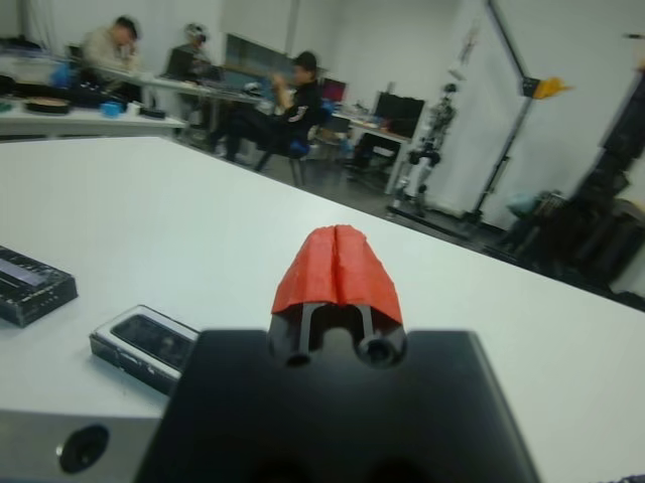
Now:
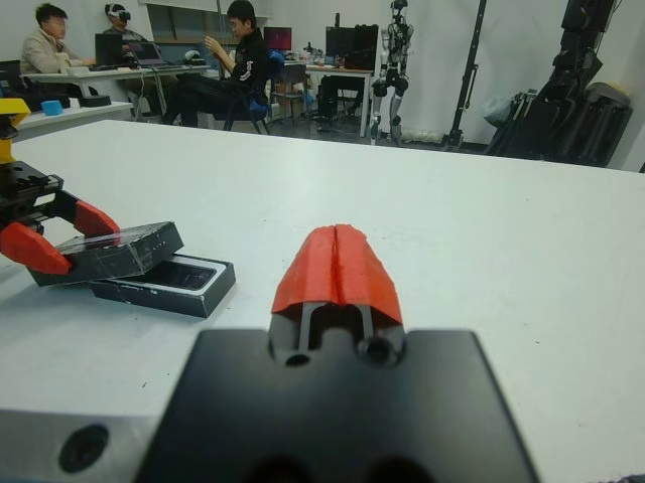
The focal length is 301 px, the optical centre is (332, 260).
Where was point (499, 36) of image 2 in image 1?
[535, 136]
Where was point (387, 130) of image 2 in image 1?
[412, 194]
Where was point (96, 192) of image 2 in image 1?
[126, 217]
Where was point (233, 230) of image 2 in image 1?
[246, 295]
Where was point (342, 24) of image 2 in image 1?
[392, 92]
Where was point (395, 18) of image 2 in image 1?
[442, 100]
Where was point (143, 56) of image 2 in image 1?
[208, 77]
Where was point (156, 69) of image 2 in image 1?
[215, 92]
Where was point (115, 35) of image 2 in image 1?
[187, 53]
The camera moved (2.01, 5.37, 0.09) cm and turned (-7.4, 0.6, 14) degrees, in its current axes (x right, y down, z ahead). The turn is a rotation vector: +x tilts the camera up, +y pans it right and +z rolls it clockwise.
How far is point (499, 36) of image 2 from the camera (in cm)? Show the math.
Match in image 1: (535, 136)
Lens distortion: small
Without the rotation = (535, 136) rotated by (7.4, -0.6, -14) degrees = (502, 39)
Shift in x = 502 - 499 = 3 px, too small to triangulate
Depth ≈ 263.3 cm
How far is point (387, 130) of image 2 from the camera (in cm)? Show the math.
Match in image 1: (412, 194)
Lens distortion: small
Without the rotation = (412, 194) rotated by (7.4, -0.6, -14) degrees = (388, 134)
Shift in y = 134 - 130 = 4 px, too small to triangulate
Depth ≈ 326.6 cm
